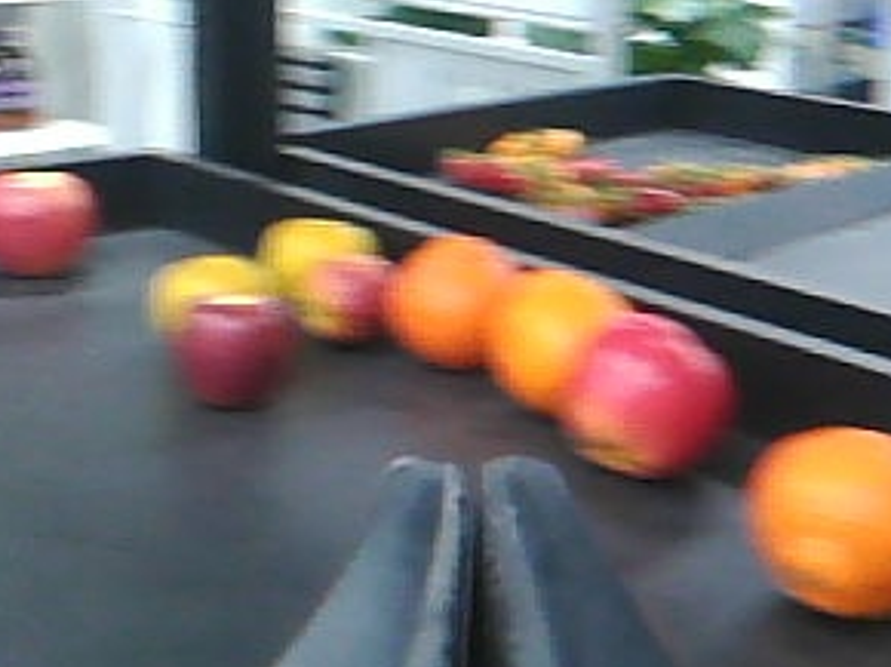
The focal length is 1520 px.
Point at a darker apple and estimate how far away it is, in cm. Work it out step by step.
Pixel: (235, 342)
Endpoints: (176, 351), (293, 351)
Size in pixels = 293 - 176 = 117 px
Physical size ~ 7.4 cm
Distance from the camera = focal length * physical size / size in pixels = 1520 * 7.4 / 117 = 96.1 cm
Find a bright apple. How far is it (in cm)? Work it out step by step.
Pixel: (649, 398)
Endpoints: (580, 362), (721, 438)
Size in pixels = sqrt((721 - 580)**2 + (438 - 362)**2) = 160 px
Physical size ~ 9.1 cm
Distance from the camera = focal length * physical size / size in pixels = 1520 * 9.1 / 160 = 86.5 cm
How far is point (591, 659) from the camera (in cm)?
8.6
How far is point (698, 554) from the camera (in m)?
0.796
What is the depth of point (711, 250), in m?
1.336
